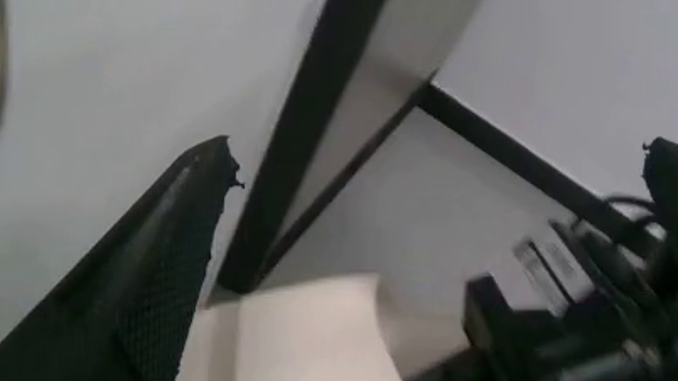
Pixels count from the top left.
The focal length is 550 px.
pixel (540, 179) depth (from camera):
103.8 centimeters.
pixel (113, 22) → pixel (360, 257) length:
67.4 centimeters.
pixel (36, 225) depth value:
27.1 centimeters.
farther-by pixel (360, 257) vs pixel (49, 221):
61.2 centimeters.
